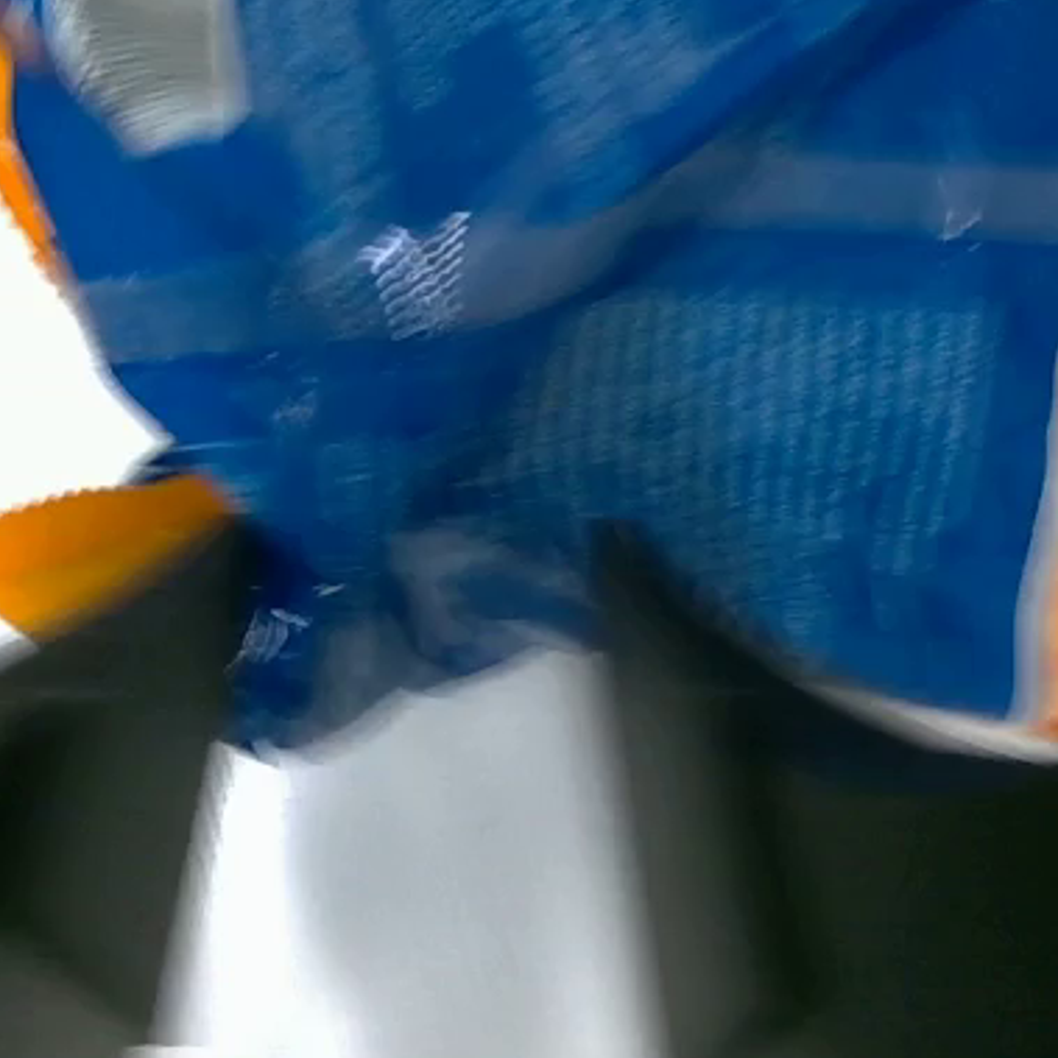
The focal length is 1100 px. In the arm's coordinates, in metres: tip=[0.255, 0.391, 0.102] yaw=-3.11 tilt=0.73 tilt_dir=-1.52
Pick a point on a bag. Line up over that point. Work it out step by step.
Bag: pixel (660, 272)
Spot straight below the gripper: (442, 436)
Gap right in the image: about 0.038 m
Gap up in the image: about 0.035 m
Image right, in the arm's axes = (cos(yaw), sin(yaw)) = (cos(-3.11), sin(-3.11)) = (-1.000, -0.032)
Image up, in the arm's axes = (-sin(yaw), cos(yaw)) = (0.032, -1.000)
Move = gap right * image right + gap up * image up = 0.038 * (-1.000, -0.032) + 0.035 * (0.032, -1.000) = (-0.037, -0.036) m
New position = tip + move = (0.255, 0.391) + (-0.037, -0.036) = (0.218, 0.355) m
Length of the move = sqrt((-0.037)^2 + (-0.036)^2) = 0.052 m
Lined up already (within 0.02 m)? 0.052 >= 0.02, so no
